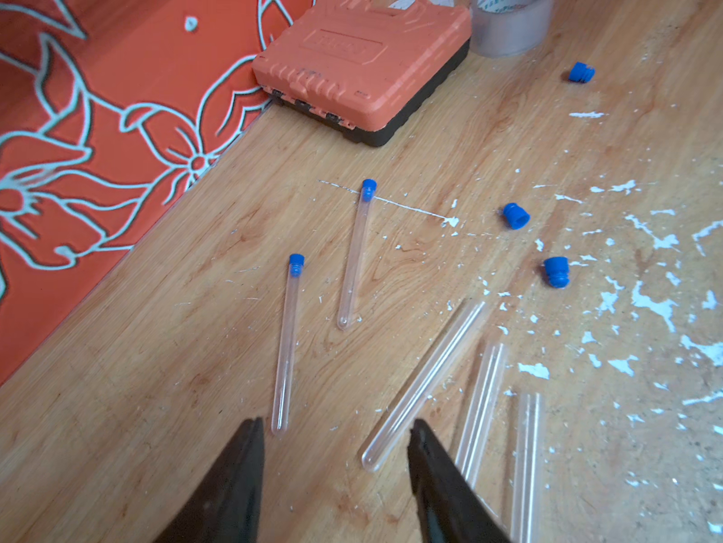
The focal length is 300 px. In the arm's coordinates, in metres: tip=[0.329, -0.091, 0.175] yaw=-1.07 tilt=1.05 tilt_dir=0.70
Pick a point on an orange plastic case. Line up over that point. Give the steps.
Orange plastic case: at (358, 63)
Spot straight below the gripper: (410, 449)
Offset right in the picture: about -0.007 m
Offset up in the picture: about 0.388 m
Picture right, in the arm's axes = (cos(yaw), sin(yaw)) = (cos(-1.07), sin(-1.07)) = (0.480, -0.877)
Picture up, in the arm's axes = (-sin(yaw), cos(yaw)) = (0.877, 0.480)
Move = offset right * picture right + offset up * picture up = -0.007 * (0.480, -0.877) + 0.388 * (0.877, 0.480) = (0.337, 0.192) m
Goal = tip + move = (0.329, -0.091) + (0.337, 0.192) = (0.666, 0.101) m
Distance to move = sqrt(0.337^2 + 0.192^2) = 0.388 m
Lined up before moving (within 0.02 m)? 0.388 >= 0.02, so no
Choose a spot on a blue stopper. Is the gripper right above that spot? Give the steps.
Blue stopper: at (518, 217)
Spot straight below the gripper: (410, 449)
Offset right in the picture: about 0.115 m
Offset up in the picture: about 0.165 m
Picture right, in the arm's axes = (cos(yaw), sin(yaw)) = (cos(-1.07), sin(-1.07)) = (0.480, -0.877)
Picture up, in the arm's axes = (-sin(yaw), cos(yaw)) = (0.877, 0.480)
Move = offset right * picture right + offset up * picture up = 0.115 * (0.480, -0.877) + 0.165 * (0.877, 0.480) = (0.200, -0.022) m
Goal = tip + move = (0.329, -0.091) + (0.200, -0.022) = (0.529, -0.113) m
Distance to move = sqrt(0.200^2 + (-0.022)^2) = 0.201 m
Lined up (within 0.02 m)? 0.201 >= 0.02, so no
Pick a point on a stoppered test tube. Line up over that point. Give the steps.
Stoppered test tube: at (298, 261)
Spot straight below the gripper: (410, 449)
Offset right in the picture: about -0.094 m
Offset up in the picture: about 0.162 m
Picture right, in the arm's axes = (cos(yaw), sin(yaw)) = (cos(-1.07), sin(-1.07)) = (0.480, -0.877)
Picture up, in the arm's axes = (-sin(yaw), cos(yaw)) = (0.877, 0.480)
Move = offset right * picture right + offset up * picture up = -0.094 * (0.480, -0.877) + 0.162 * (0.877, 0.480) = (0.097, 0.160) m
Goal = tip + move = (0.329, -0.091) + (0.097, 0.160) = (0.426, 0.069) m
Distance to move = sqrt(0.097^2 + 0.160^2) = 0.187 m
Lined up before moving (within 0.02 m)? 0.187 >= 0.02, so no
